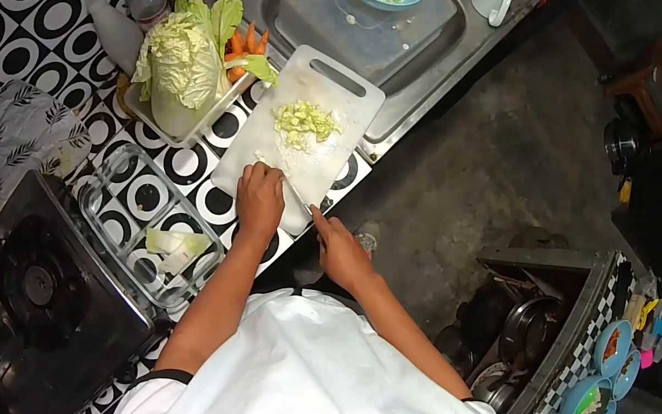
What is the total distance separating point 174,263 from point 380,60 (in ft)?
1.808

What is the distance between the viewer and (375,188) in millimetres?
1509

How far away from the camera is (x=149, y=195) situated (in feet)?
1.846

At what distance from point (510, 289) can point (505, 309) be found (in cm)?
9.6

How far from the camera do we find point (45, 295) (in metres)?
0.416

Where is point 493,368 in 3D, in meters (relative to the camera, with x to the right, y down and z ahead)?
(0.657, 0.626, 1.121)

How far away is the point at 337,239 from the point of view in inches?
20.86

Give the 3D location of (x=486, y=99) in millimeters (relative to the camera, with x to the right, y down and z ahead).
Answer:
(824, -557, 1589)

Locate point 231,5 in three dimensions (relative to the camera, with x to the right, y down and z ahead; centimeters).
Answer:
(-15.5, -33.4, 47.1)

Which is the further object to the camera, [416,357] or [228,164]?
[228,164]

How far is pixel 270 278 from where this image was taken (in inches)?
51.78

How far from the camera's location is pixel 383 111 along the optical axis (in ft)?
2.116

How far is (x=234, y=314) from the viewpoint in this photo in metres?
0.417

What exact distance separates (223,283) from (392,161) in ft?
3.908

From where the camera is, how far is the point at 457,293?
1.511 metres

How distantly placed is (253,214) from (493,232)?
4.677 feet

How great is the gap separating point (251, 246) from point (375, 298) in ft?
0.661

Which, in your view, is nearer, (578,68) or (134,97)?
(134,97)

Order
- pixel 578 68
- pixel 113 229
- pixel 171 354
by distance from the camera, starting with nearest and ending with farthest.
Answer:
pixel 171 354
pixel 113 229
pixel 578 68

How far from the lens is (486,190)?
1.564m

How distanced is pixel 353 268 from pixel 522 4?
890 mm

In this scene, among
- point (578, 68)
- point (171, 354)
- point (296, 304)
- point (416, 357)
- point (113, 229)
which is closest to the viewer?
point (171, 354)
